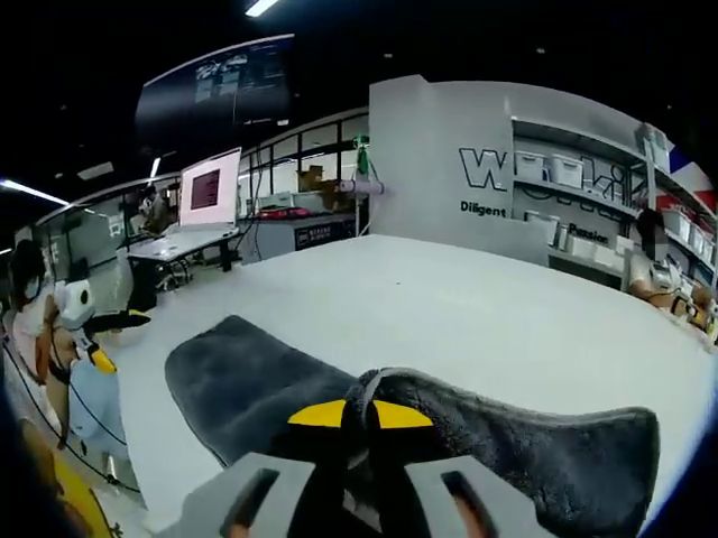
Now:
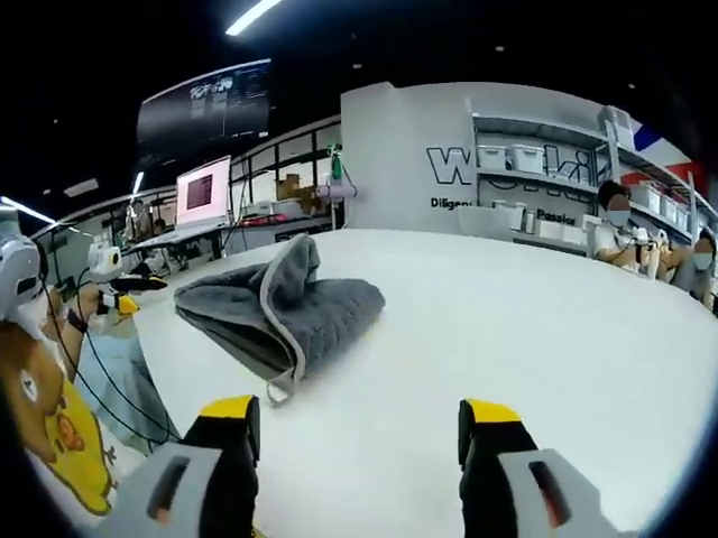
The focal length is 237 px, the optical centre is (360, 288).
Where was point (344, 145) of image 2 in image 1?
[372, 138]
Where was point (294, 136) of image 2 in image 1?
[318, 125]
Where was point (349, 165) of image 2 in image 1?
[376, 160]
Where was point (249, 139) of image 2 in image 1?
[265, 128]
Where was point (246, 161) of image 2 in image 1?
[266, 149]
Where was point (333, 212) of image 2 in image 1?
[357, 209]
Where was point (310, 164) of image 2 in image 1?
[334, 155]
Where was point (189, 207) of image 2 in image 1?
[193, 207]
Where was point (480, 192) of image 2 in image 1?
[514, 200]
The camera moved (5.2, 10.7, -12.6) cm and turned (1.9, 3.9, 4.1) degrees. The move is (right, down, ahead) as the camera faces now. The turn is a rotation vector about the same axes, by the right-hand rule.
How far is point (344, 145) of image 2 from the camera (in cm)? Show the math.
Same point in image 1: (372, 138)
Lens distortion: too large to triangulate
Depth ≈ 274.7 cm
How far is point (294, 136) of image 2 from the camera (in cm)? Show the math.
Same point in image 1: (318, 125)
Lens distortion: too large to triangulate
Depth ≈ 367.1 cm
